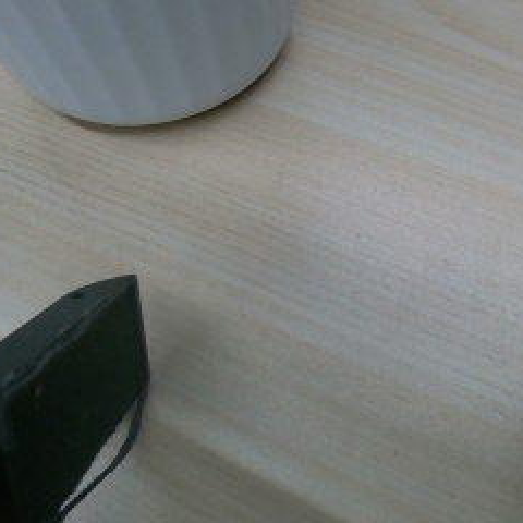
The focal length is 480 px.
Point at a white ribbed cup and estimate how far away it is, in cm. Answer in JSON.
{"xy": [129, 62], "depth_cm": 10.3}
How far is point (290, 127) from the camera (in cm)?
12.9
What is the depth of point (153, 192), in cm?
11.9
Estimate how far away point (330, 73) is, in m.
0.138
